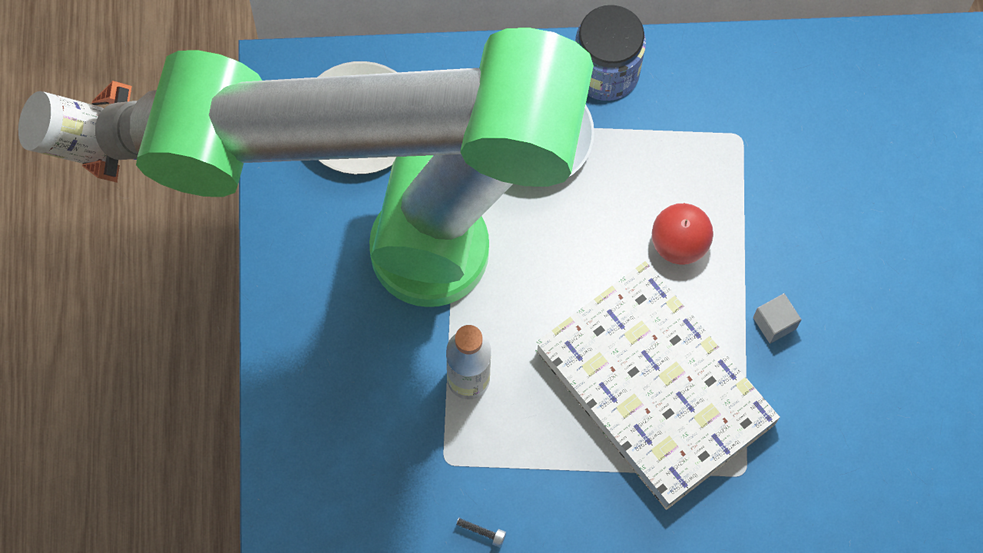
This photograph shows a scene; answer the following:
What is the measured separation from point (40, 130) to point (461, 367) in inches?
20.77

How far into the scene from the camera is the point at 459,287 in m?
2.174

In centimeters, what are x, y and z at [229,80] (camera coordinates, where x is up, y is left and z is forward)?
(20.0, 26.8, 190.4)

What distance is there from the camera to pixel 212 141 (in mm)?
1880

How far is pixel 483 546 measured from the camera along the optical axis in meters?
2.106

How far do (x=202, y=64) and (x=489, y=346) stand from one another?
44.8 cm

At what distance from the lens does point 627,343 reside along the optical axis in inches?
84.84

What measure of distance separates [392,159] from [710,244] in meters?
0.395

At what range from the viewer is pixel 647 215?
2245 mm

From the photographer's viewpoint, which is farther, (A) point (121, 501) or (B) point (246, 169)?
(A) point (121, 501)

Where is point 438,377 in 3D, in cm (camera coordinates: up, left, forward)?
(-11.8, 6.1, 217.3)

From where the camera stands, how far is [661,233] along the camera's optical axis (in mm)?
2178

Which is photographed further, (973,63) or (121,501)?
(121,501)

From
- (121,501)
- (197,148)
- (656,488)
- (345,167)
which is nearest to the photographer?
(197,148)

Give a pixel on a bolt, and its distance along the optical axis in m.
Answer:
(484,531), 2.098 m

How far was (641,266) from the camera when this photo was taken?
218.8 cm

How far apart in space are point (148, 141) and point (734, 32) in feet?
2.643

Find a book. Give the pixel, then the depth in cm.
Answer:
(656, 384), 213.9 cm

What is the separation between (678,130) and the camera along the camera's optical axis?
2.284 metres
